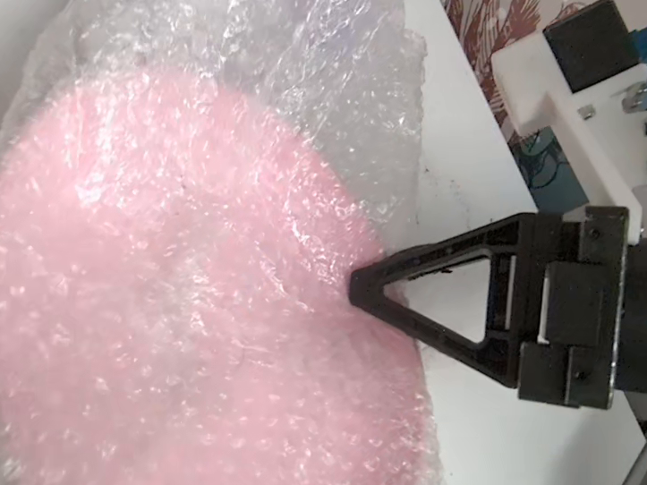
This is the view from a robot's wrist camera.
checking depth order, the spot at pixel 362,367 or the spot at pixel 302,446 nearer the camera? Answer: The spot at pixel 302,446.
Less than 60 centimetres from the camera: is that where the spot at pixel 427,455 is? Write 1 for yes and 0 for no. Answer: 1
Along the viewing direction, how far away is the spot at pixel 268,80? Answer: 26.6 centimetres.
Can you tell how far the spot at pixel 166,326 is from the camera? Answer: 19.0 centimetres.
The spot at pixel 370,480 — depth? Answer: 21.5 centimetres.
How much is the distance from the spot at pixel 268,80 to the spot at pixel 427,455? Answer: 15.7 centimetres.
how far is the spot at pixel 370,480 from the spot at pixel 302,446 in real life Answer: 2.9 centimetres.
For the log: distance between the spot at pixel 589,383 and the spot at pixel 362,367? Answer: 7.6 centimetres.
